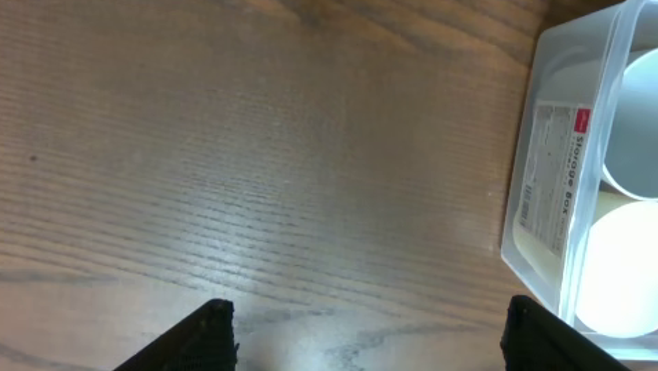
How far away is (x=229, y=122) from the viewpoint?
0.916 feet

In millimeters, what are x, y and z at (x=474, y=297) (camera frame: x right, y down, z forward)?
(105, 80, 319)

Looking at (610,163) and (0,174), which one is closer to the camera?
(610,163)

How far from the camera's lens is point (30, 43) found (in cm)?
26.2

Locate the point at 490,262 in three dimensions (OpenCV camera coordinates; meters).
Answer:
(0.115, 0.055, 0.313)

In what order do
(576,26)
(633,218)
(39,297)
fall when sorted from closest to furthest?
(633,218) → (576,26) → (39,297)

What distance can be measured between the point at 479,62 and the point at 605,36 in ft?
0.287

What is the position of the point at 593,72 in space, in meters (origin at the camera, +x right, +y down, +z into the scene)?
(0.129, -0.055, 0.206)

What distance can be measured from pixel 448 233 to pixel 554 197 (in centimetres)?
8.7

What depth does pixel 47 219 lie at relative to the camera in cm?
28.5

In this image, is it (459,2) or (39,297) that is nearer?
(459,2)

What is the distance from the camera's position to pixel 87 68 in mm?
267

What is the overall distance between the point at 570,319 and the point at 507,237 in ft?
0.297

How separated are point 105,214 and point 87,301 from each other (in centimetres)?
5.9

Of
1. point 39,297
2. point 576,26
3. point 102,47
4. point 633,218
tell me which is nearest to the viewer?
point 633,218

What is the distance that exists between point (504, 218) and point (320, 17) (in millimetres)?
184

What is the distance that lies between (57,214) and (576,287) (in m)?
0.297

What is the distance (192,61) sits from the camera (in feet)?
0.885

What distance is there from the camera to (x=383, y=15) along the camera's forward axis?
0.888 ft

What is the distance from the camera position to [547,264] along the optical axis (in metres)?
0.234

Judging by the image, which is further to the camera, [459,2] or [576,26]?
[459,2]

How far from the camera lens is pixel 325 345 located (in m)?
0.318

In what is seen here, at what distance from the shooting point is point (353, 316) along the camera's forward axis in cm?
31.5
